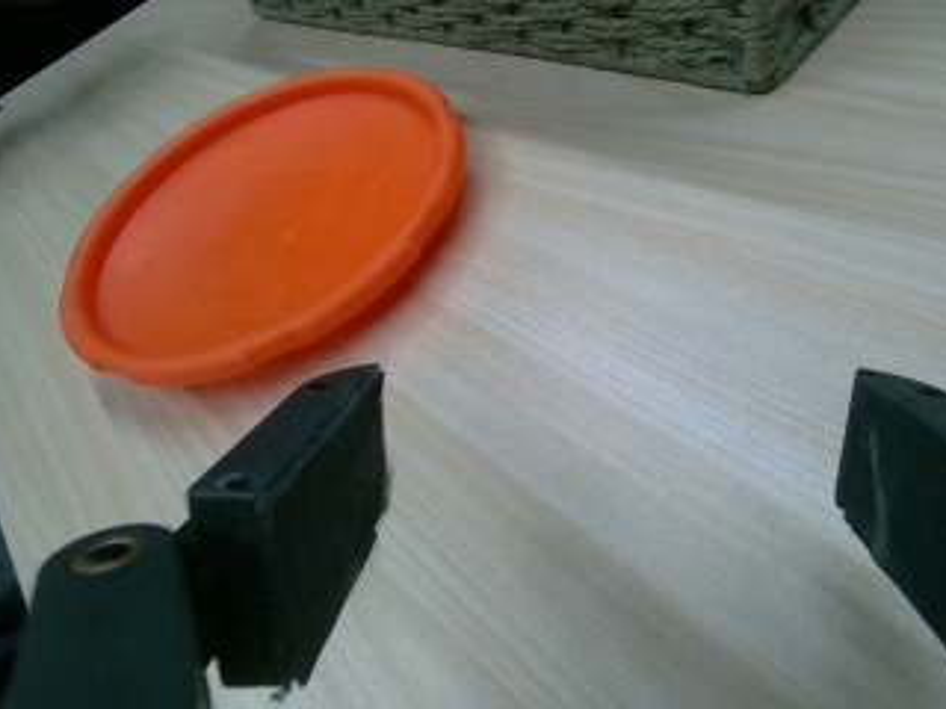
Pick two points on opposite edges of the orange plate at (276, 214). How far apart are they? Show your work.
Actual span ≈ 14.4 cm
Edges: (78, 350), (447, 104)
Span in the image = √((447 - 78)² + (350 - 104)²) = 443 px
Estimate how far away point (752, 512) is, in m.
0.12
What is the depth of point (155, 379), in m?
0.19
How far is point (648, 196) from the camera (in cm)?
19.0
